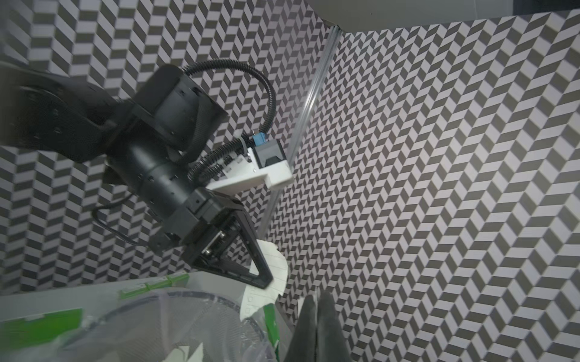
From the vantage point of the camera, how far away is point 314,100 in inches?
30.62

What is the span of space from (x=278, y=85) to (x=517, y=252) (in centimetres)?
72.3

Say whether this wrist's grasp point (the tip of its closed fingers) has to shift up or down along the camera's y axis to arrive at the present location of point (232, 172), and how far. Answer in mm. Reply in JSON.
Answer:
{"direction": "up", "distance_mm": 66}

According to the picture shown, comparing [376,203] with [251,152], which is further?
[376,203]

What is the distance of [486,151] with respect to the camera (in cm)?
41.6

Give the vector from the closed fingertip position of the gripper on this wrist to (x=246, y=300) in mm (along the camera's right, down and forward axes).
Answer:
(-62, 63, 122)

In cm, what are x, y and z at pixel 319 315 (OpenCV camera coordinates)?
(0.7, 4.5, 7.6)

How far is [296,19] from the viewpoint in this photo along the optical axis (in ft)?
2.170

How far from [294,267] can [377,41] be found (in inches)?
29.39

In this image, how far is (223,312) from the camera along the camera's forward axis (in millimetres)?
336

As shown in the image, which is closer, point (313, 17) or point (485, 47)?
point (485, 47)

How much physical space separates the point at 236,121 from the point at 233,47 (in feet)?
0.630

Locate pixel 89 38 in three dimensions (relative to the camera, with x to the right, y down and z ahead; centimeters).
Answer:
(-43.6, -28.8, 42.0)

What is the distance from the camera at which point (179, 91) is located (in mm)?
188

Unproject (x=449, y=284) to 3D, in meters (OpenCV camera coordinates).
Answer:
(0.304, 0.185, 0.412)

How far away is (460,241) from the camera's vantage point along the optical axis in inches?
16.23

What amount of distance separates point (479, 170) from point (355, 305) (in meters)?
0.413

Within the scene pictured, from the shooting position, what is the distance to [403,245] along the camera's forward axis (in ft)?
1.585

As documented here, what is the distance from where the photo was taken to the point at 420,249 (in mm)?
459

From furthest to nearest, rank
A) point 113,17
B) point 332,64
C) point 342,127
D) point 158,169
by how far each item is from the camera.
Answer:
point 332,64 > point 342,127 > point 113,17 > point 158,169

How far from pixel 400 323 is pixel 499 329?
0.170 meters

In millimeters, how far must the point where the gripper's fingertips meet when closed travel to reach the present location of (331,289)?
555

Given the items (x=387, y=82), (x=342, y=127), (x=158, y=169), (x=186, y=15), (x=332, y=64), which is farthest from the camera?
(x=332, y=64)

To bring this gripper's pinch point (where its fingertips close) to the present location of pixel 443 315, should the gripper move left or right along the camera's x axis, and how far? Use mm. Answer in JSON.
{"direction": "right", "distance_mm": 286}

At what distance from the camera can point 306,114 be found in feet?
2.586

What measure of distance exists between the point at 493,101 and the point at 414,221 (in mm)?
283

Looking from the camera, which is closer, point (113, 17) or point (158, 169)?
point (158, 169)
